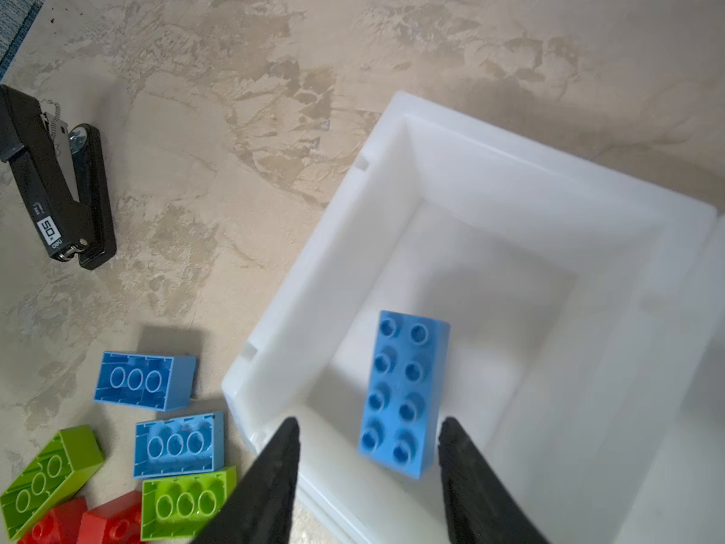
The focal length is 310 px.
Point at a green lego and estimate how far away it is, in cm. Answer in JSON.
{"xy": [68, 461], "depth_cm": 21.1}
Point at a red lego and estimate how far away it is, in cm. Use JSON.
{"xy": [110, 524], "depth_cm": 18.3}
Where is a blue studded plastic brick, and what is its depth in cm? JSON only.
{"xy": [403, 397], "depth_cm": 13.7}
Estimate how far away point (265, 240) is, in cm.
23.0
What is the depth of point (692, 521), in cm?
13.5
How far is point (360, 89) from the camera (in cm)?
23.8
